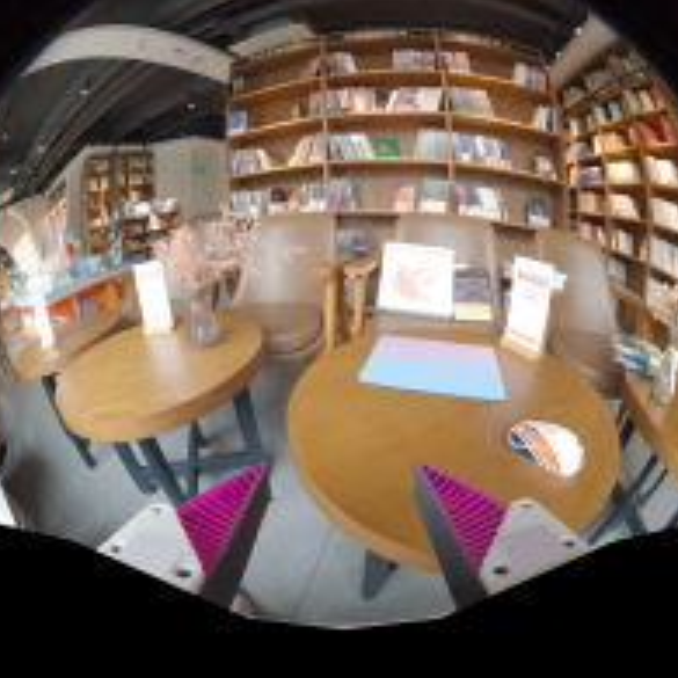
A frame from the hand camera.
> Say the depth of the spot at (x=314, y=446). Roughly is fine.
About 0.38 meters from the camera.
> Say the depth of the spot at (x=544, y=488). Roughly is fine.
About 0.28 meters from the camera.
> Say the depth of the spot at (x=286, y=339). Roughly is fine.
About 0.98 meters from the camera.
